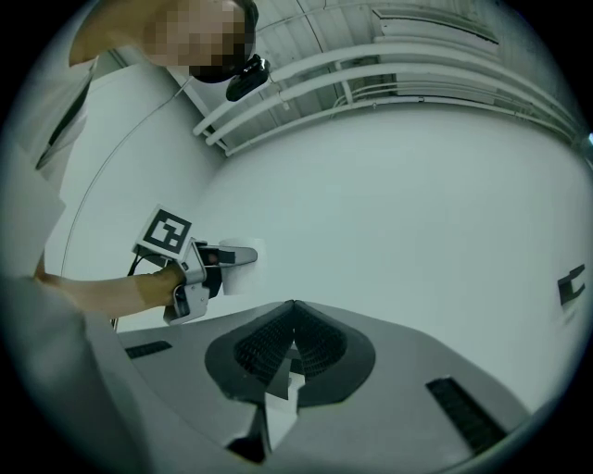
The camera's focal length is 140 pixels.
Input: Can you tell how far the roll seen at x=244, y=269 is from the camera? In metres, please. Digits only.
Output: 0.248
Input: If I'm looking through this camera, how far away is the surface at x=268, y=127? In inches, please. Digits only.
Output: 52.9
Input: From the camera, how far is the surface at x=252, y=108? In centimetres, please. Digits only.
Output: 90.2
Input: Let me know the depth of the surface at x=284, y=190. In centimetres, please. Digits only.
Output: 70.9
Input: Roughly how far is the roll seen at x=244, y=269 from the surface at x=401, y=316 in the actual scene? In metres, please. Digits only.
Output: 0.391
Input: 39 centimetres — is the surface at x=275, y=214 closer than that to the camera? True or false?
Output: False.
